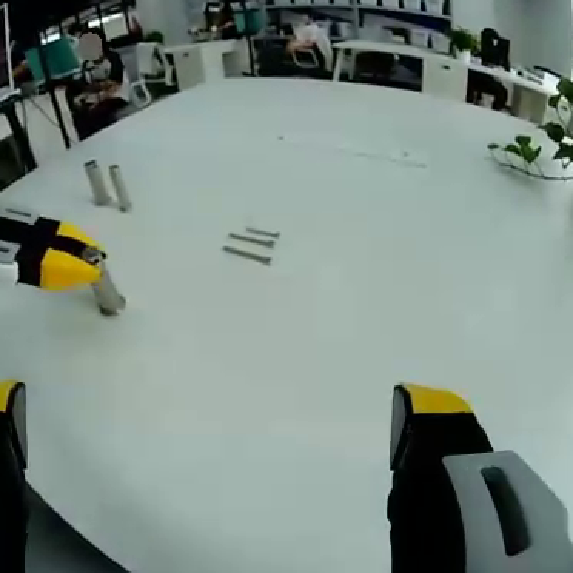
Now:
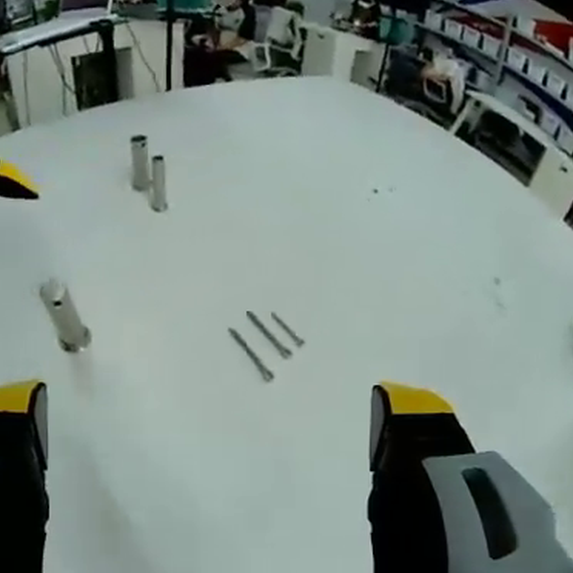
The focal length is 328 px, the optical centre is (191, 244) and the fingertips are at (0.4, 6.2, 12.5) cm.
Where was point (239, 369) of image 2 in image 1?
[241, 267]
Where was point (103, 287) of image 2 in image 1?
[114, 267]
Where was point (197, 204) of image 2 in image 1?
[153, 195]
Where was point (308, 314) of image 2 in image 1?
[274, 218]
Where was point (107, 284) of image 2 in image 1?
[115, 264]
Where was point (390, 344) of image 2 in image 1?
[343, 217]
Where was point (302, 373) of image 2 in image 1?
[289, 254]
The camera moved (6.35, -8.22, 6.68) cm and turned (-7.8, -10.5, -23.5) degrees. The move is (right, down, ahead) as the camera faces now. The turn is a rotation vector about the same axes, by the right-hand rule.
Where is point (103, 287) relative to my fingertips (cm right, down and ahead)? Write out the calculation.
In image 1: (114, 267)
Lens distortion: small
Corrected for the turn = (114, 267) rotated by (7.8, 10.5, 23.5) degrees = (180, 203)
Shift in y = 203 - 287 = -84 px
Pixels from centre = 203 - 244 = -41 px
Depth = (focal length * move down - pixels from centre * move ahead) / shift = (328 * (-8.22) - (-41) * 6.68) / (-84) = (-2696.16 - (-273.88)) / (-84) = -2422.28 / (-84) = 28.8 cm
Right of the camera ~ -8.0 cm
Down from the camera ~ 3.9 cm
From the fingertips = (right, down, depth) - fingertips = (-8.0, 3.9, 28.8) - (0.4, 6.2, 12.5) = (-8.4, -2.3, 16.3) cm
If I closed now, would that point be between the fingertips? no
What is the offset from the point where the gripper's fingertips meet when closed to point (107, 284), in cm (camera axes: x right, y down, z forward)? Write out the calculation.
In image 1: (115, 264)
Lens distortion: small
Corrected for the turn = (115, 264) rotated by (7.8, 10.5, 23.5) degrees = (182, 201)
Shift in y = 201 - 284 = -83 px
Pixels from centre = 201 - 244 = -43 px
Depth = (focal length * move down - pixels from centre * move ahead) / shift = (328 * (-8.22) - (-43) * 6.68) / (-83) = (-2696.16 - (-287.24)) / (-83) = -2408.92 / (-83) = 29.0 cm
Right of the camera ~ -7.7 cm
Down from the camera ~ 3.6 cm
From the fingertips = (right, down, depth) - fingertips = (-7.7, 3.6, 29.0) - (0.4, 6.2, 12.5) = (-8.1, -2.6, 16.5) cm
If I closed now, would that point be between the fingertips? no
